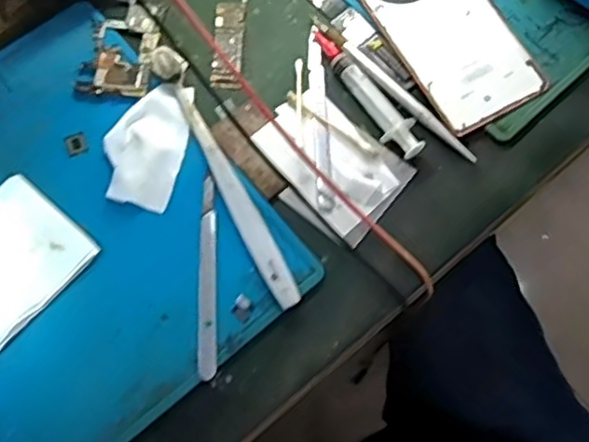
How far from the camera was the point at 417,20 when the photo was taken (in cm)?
43.6

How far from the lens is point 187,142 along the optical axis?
0.413m

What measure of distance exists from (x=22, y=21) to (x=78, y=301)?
0.203 meters

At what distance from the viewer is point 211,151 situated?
405 mm

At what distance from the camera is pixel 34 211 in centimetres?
39.7

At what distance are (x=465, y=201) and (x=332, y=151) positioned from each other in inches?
3.48

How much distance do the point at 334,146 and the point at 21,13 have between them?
0.766 ft

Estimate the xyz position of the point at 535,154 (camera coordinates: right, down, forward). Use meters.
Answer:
(0.155, -0.043, 0.419)

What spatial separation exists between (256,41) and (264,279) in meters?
0.162

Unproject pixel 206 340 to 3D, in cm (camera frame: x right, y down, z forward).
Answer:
(-5.0, 6.8, 37.5)

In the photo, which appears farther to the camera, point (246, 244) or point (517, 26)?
point (517, 26)

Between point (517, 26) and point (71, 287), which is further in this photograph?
point (517, 26)

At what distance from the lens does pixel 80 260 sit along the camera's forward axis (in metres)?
0.386

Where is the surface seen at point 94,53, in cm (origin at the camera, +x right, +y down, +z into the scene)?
(-13.0, -10.9, 43.3)

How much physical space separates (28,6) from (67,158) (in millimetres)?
120

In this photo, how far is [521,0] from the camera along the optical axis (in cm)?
44.1

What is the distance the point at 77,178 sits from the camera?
16.02 inches

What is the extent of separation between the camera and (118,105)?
0.423m

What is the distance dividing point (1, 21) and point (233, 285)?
9.68 inches

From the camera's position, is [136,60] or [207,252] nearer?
[207,252]

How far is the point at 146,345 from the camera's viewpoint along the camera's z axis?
374mm
